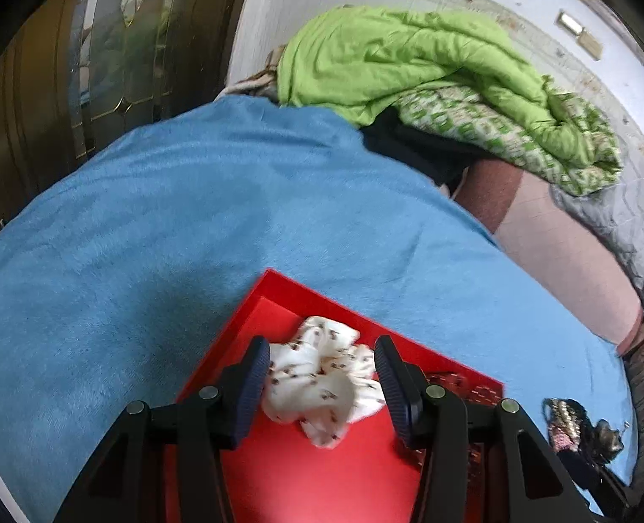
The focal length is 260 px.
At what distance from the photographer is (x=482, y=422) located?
60 millimetres

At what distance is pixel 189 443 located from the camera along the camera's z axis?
4.9cm

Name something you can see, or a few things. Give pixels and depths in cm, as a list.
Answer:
- red tray [283,478]: 11.8 cm
- green quilt [431,68]: 39.4 cm
- blue cloth [156,246]: 20.6 cm
- white patterned scrunchie [325,381]: 12.5 cm

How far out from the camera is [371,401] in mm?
153

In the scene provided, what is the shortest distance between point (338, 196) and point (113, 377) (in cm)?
31.8

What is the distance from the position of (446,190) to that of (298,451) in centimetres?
56.3

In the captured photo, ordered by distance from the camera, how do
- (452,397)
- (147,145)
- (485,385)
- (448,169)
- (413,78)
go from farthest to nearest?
(448,169)
(413,78)
(147,145)
(485,385)
(452,397)

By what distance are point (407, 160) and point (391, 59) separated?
0.726 ft

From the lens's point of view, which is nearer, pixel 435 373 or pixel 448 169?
pixel 435 373

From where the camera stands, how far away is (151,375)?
0.445 ft

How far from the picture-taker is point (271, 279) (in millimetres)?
188

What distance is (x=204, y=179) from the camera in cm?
28.2

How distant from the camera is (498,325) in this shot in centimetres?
28.1

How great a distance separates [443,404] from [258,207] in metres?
0.256

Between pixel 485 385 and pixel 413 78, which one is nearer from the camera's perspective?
pixel 485 385

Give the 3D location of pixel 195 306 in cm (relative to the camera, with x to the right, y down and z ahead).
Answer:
(-9.8, 3.3, 18.2)

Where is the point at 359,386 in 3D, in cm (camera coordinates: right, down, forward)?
(2.4, 8.0, 15.3)

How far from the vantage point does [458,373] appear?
0.178 meters
